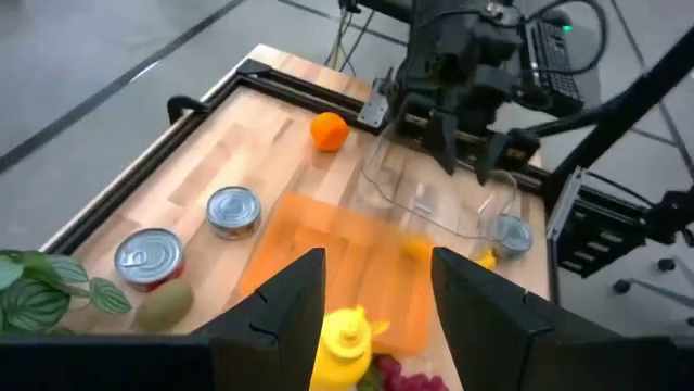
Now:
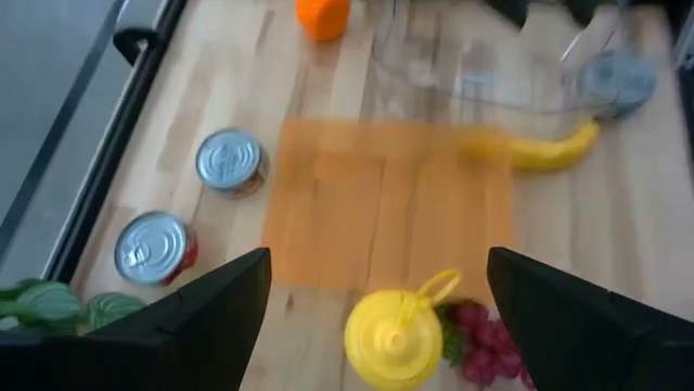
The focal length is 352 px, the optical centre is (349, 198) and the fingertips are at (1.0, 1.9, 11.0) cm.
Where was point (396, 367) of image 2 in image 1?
[345, 348]
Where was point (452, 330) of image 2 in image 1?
[374, 373]
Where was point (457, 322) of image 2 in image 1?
[378, 368]
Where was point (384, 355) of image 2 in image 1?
[339, 338]
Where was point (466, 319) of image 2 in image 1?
[385, 367]
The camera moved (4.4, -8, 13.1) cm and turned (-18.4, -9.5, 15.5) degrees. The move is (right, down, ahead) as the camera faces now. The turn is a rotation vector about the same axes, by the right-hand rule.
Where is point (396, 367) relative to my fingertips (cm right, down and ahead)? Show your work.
Same point in image 1: (345, 348)
Lens distortion: small
Corrected for the turn = (345, 348) rotated by (18.4, 9.5, -15.5) degrees = (425, 218)
Parallax in y = 218 - 367 = -149 px
Pixels from centre = 218 - 198 = 20 px
Depth = (focal length · move down - pixels from centre · move ahead) / parallax = (352 · (-8) - 20 · 13.1) / (-149) = (-2816 - 262) / (-149) = -3078 / (-149) = 20.7 cm
Right of the camera = (x - centre x) · depth / focal length = (396 - 349) · 20.7 / 352 = 2.8 cm
Down from the camera = (y - centre y) · depth / focal length = (367 - 198) · 20.7 / 352 = 9.9 cm
From the fingertips = (right, down, depth) - fingertips = (2.8, 9.9, 20.7) - (1.0, 1.9, 11.0) = (1.8, 8.0, 9.7) cm
Between the fingers? no
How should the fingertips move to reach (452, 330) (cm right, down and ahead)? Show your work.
Same point in image 1: (374, 373)
Lens distortion: small
Corrected for the turn = (374, 373) rotated by (18.4, 9.5, -15.5) degrees = (457, 233)
Parallax in y = 233 - 330 = -97 px
Pixels from centre = 233 - 198 = 35 px
Depth = (focal length · move down - pixels from centre · move ahead) / parallax = (352 · (-8) - 35 · 13.1) / (-97) = (-2816 - 458.5) / (-97) = -3274.5 / (-97) = 33.8 cm
Right of the camera = (x - centre x) · depth / focal length = (452 - 349) · 33.8 / 352 = 9.9 cm
Down from the camera = (y - centre y) · depth / focal length = (330 - 198) · 33.8 / 352 = 12.7 cm
From the fingertips = (right, down, depth) - fingertips = (9.9, 12.7, 33.8) - (1.0, 1.9, 11.0) = (8.9, 10.8, 22.8) cm
Between the fingers? no
